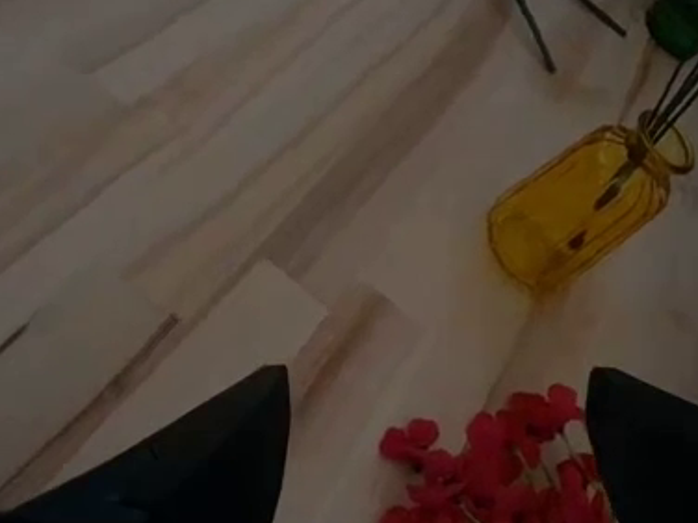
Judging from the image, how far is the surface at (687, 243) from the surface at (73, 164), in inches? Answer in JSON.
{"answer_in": 16.3}
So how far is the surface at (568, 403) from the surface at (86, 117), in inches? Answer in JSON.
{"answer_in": 10.6}
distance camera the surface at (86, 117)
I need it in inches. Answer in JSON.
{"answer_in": 11.5}
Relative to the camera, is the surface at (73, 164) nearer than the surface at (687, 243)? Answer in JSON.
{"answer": true}
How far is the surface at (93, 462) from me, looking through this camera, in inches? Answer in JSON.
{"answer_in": 9.0}
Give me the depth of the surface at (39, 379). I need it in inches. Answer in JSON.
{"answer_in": 9.2}
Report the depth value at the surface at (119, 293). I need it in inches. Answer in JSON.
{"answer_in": 10.3}
